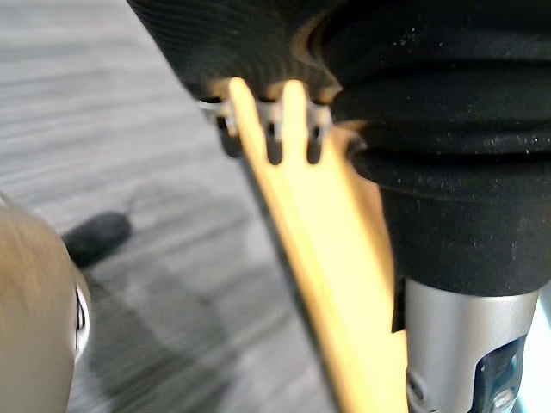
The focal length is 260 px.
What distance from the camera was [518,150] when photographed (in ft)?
0.165

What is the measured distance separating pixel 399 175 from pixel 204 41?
0.068 m

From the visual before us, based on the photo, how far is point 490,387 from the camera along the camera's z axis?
69 millimetres

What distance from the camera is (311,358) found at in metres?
0.605

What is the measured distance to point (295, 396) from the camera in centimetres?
57.3

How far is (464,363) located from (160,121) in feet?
1.969

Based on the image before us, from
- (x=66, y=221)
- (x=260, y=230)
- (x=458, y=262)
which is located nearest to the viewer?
(x=458, y=262)

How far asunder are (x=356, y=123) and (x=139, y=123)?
56.5cm

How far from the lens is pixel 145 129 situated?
52.1 centimetres

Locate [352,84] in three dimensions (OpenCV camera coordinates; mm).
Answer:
(17, -33, 66)

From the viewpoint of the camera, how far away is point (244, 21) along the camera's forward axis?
69 millimetres

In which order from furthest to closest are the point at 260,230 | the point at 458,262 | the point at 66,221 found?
1. the point at 260,230
2. the point at 66,221
3. the point at 458,262

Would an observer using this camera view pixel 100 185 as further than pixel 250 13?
Yes

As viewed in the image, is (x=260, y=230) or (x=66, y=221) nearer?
(x=66, y=221)

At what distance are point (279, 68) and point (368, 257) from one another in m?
0.425

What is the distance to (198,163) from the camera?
1.822 ft

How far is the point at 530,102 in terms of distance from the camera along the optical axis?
46mm

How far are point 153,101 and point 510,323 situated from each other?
629 mm

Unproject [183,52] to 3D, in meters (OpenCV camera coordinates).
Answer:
(-0.032, -0.052, 0.083)

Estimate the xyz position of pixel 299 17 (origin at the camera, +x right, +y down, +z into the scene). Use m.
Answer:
(0.004, -0.048, 0.063)

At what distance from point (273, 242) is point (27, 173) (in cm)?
45.6

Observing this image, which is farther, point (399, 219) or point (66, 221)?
point (66, 221)

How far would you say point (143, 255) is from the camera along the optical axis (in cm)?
48.8
